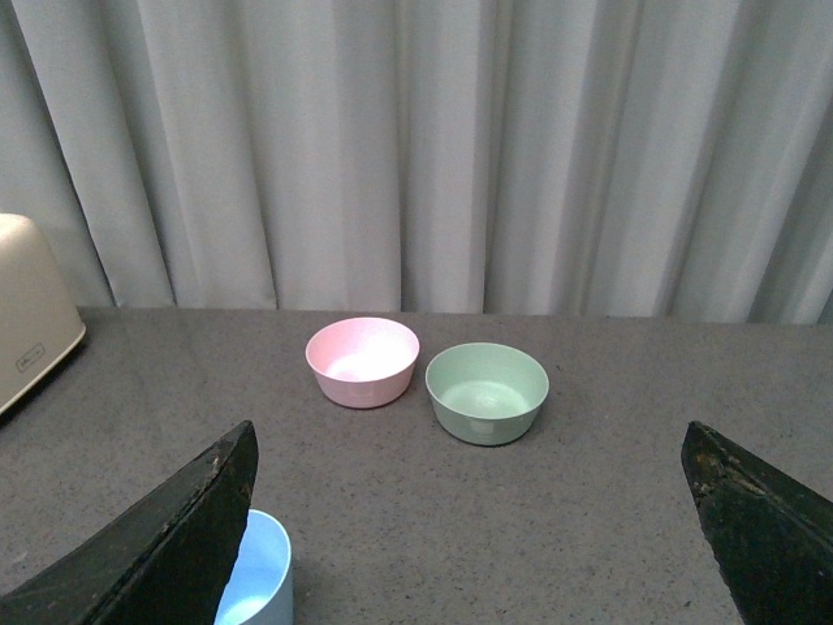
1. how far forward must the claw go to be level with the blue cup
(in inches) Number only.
5.5
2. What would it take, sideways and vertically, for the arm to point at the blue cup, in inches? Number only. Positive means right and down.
[-4.6, 10.5]
